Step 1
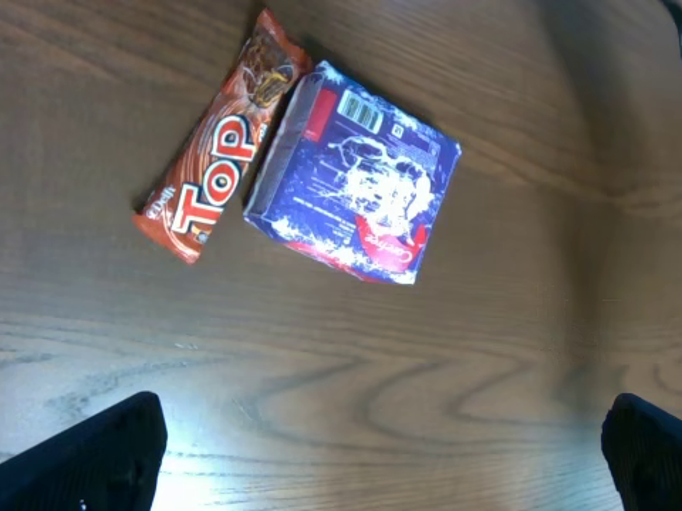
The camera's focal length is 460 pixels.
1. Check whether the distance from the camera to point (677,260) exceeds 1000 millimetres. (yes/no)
No
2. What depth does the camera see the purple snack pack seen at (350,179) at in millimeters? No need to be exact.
316 millimetres
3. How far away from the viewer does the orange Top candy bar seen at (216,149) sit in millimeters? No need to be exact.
323 millimetres
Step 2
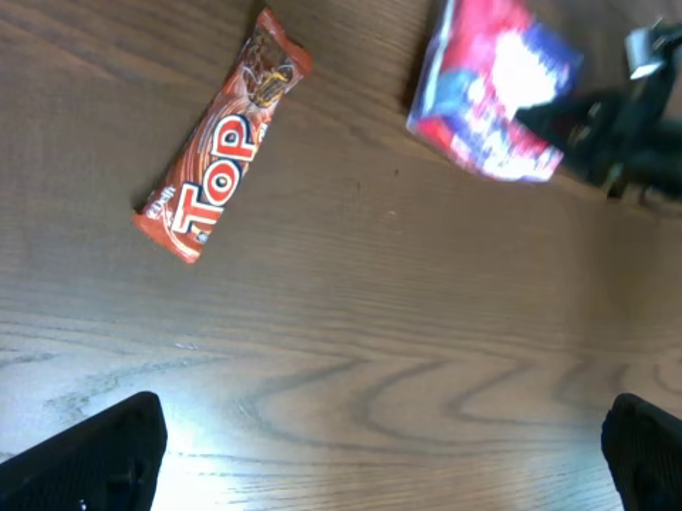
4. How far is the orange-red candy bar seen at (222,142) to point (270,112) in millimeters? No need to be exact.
40 millimetres
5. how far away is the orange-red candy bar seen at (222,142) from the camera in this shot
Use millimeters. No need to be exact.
324 millimetres
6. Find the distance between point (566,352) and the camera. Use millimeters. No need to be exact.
481 millimetres
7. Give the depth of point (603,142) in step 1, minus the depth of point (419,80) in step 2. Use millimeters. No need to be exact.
114 millimetres
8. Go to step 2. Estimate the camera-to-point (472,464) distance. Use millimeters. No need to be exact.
440 millimetres
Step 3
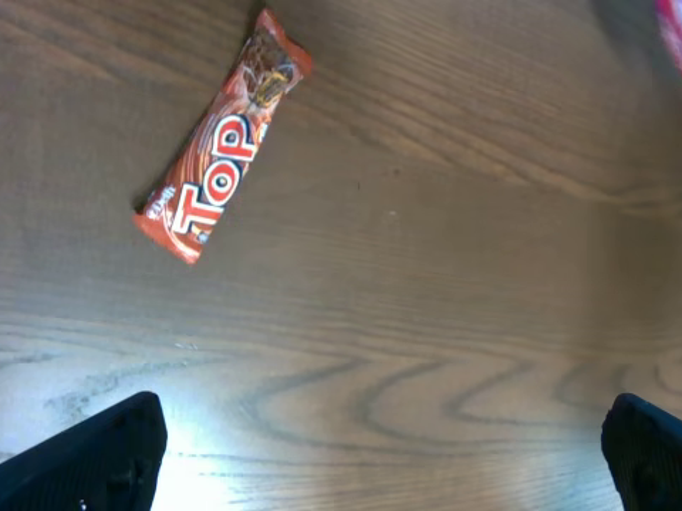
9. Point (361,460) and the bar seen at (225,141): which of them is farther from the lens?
Point (361,460)
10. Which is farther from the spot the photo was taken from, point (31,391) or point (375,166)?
Point (375,166)
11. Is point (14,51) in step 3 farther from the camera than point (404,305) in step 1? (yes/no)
No
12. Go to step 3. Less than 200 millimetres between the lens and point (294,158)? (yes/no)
No
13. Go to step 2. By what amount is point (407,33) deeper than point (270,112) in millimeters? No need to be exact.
61 millimetres
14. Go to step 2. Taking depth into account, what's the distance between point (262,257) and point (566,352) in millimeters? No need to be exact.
345 millimetres
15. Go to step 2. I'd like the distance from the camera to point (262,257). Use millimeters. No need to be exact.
356 millimetres
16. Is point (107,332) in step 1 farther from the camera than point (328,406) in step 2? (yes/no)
No
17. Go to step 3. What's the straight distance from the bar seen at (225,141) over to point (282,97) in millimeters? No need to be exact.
64 millimetres
